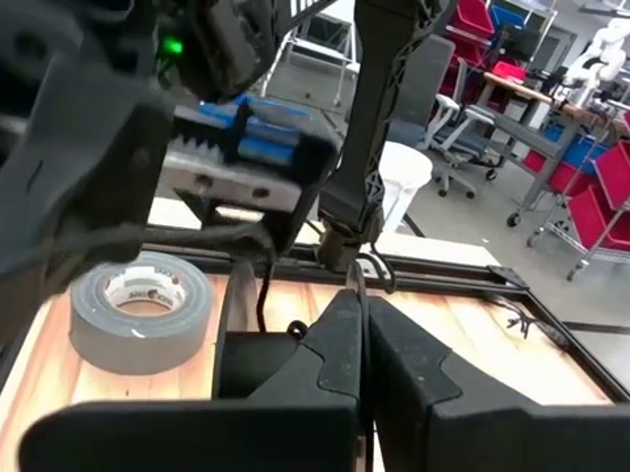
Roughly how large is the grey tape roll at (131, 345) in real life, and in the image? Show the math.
True span ≈ 12.3 cm
Opposite edges: (72, 311), (209, 315)
Span in pixels = sqrt((209 - 72)^2 + (315 - 311)^2) = 137 px
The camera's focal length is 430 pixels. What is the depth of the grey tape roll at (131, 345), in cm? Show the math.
Distance = focal length * true span / span in pixels = 430 * 12.3 / 137 = 38.6 cm
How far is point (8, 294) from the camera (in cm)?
8.0
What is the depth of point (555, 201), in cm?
344.2
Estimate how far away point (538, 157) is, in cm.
351.3
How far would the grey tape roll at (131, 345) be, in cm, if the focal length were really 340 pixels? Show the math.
Distance = focal length * true span / span in pixels = 340 * 12.3 / 137 = 30.5 cm
